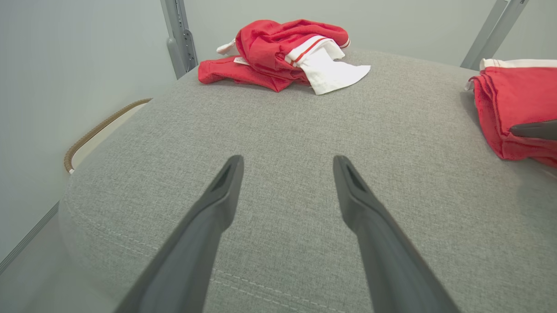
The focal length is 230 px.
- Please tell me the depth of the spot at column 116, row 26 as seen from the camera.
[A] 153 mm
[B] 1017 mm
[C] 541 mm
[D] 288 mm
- C
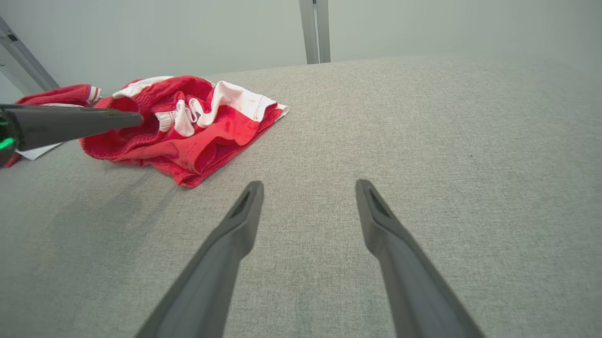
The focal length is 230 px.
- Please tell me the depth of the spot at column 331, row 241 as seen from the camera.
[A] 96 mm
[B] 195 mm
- B
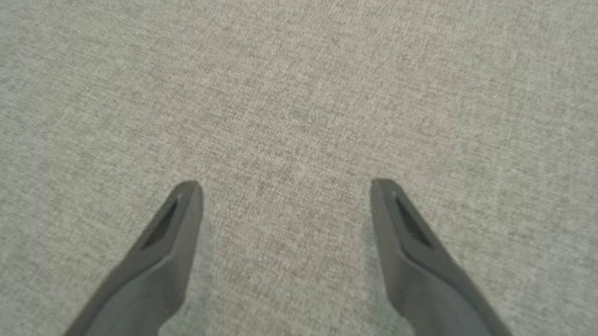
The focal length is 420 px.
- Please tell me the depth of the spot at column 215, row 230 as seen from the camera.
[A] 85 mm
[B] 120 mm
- B
